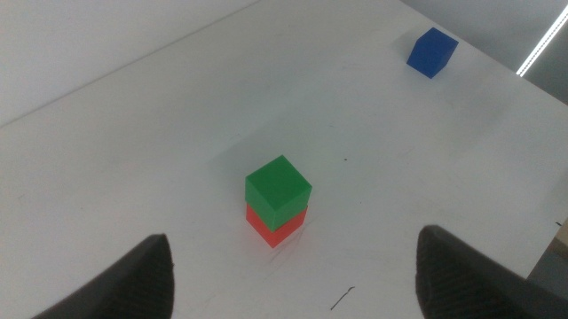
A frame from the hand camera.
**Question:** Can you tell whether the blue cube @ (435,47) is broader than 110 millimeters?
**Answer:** no

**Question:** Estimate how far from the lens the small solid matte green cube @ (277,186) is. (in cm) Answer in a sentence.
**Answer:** Looking through the camera, the small solid matte green cube @ (277,186) is about 39.2 centimeters away.

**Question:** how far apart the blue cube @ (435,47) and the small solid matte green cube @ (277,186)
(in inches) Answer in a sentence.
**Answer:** Measured in 3D, the distance from the blue cube @ (435,47) to the small solid matte green cube @ (277,186) is 16.0 inches.

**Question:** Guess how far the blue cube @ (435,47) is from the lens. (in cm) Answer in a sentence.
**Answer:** In this image, the depth of the blue cube @ (435,47) is roughly 64.1 centimeters.

